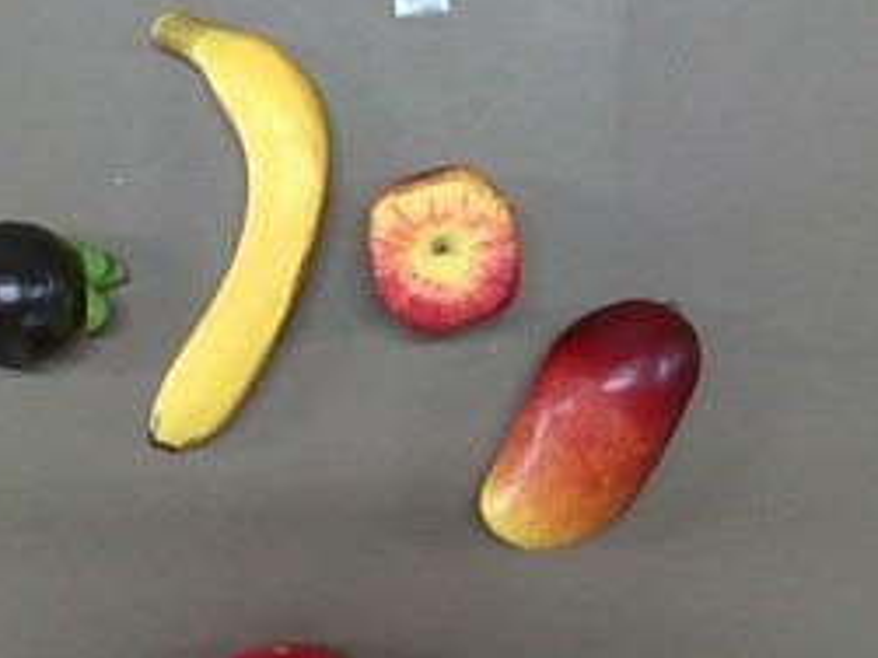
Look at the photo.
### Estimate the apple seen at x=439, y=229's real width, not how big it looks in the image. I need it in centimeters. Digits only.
6.1

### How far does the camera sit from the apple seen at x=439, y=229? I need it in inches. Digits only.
21.8

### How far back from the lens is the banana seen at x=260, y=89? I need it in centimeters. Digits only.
58.3

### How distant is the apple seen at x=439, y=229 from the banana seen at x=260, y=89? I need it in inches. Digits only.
4.0

